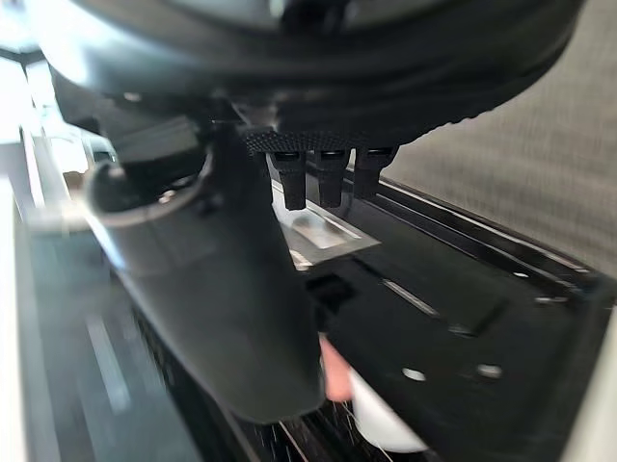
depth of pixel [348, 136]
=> The camera is 6.3 cm from pixel [348, 136].
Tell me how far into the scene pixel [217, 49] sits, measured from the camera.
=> 4.0 cm or so.
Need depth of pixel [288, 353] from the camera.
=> Pixel [288, 353] sits about 6.6 cm away.
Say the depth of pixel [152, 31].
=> I'd say 3.9 cm.
